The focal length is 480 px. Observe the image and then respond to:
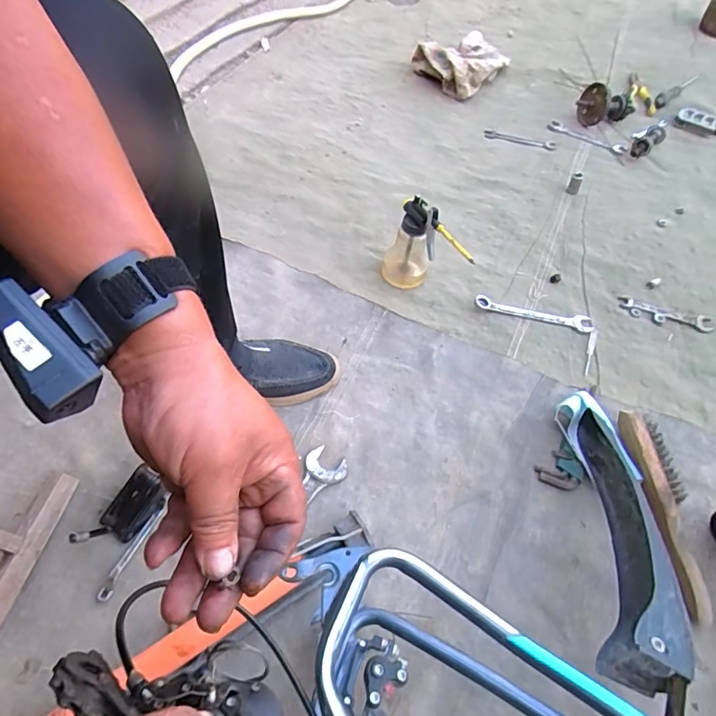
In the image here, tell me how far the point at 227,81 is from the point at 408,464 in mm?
1032

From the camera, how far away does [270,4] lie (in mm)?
1325

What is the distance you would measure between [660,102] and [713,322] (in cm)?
56.8

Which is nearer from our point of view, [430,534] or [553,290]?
[430,534]

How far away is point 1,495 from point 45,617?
17.1 cm

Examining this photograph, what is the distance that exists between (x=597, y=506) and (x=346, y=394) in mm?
368

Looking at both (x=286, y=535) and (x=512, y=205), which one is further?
(x=512, y=205)

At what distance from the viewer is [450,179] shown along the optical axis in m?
0.99

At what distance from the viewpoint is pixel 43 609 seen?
54.9cm

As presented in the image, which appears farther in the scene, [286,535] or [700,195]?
[700,195]

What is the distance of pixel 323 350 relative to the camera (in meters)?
0.73

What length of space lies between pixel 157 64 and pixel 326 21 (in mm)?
1192

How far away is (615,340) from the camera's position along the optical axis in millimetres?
769

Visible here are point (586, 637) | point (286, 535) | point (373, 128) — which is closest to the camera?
point (286, 535)

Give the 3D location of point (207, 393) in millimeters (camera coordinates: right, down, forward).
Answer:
(-79, 19, 249)

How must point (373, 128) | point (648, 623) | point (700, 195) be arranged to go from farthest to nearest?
point (373, 128), point (700, 195), point (648, 623)

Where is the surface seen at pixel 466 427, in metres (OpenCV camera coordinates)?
(0.156, 0.099, 0.686)

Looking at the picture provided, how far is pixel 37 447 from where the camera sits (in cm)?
65.8

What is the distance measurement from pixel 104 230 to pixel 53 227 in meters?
0.02

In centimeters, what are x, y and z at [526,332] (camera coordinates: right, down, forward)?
(26.9, -4.0, 76.6)

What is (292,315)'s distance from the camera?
79.6 centimetres

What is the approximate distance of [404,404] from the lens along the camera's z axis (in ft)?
2.34

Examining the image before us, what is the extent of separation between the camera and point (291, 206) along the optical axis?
0.94 m
